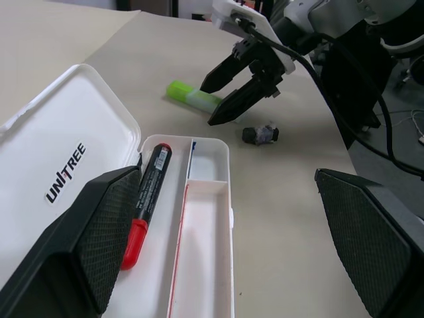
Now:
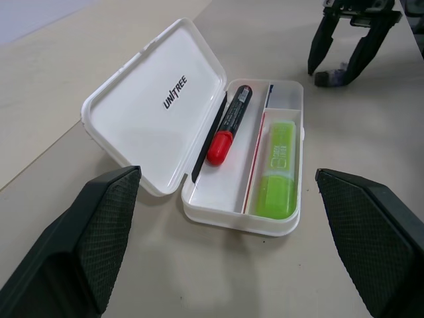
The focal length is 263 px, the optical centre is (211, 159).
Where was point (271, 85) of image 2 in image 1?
[194, 143]
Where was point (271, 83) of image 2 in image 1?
[194, 140]
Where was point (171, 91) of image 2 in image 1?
[61, 172]
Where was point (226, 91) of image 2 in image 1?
[140, 153]
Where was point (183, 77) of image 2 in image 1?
[80, 145]
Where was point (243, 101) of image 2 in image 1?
[160, 168]
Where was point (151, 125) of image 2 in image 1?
[21, 242]
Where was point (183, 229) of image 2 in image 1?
out of view
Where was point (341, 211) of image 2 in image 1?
on the gripper
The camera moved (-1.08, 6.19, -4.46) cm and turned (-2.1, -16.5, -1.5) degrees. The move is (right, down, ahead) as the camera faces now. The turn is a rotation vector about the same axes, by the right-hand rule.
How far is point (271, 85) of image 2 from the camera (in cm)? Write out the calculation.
Match in image 1: (194, 143)
Lens distortion: small
With the camera's turn undone = (194, 143) rotated by (2.1, 16.5, 1.5) degrees = (271, 133)
Shift in y = 133 − 85 = 48 px
Pixels from centre = 133 − 159 = -26 px
Depth = (focal length × move down − pixels from centre × move ahead) ÷ shift = (263 × 6.19 − (-26) × (-4.46)) ÷ 48 = (1627.97 − 115.96) ÷ 48 = 1512.01 ÷ 48 = 31.5 cm
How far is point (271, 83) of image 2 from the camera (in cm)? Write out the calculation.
Match in image 1: (194, 140)
Lens distortion: small
With the camera's turn undone = (194, 140) rotated by (2.1, 16.5, 1.5) degrees = (271, 130)
Shift in y = 130 − 83 = 47 px
Pixels from centre = 130 − 159 = -29 px
Depth = (focal length × move down − pixels from centre × move ahead) ÷ shift = (263 × 6.19 − (-29) × (-4.46)) ÷ 47 = (1627.97 − 129.34) ÷ 47 = 1498.63 ÷ 47 = 31.9 cm
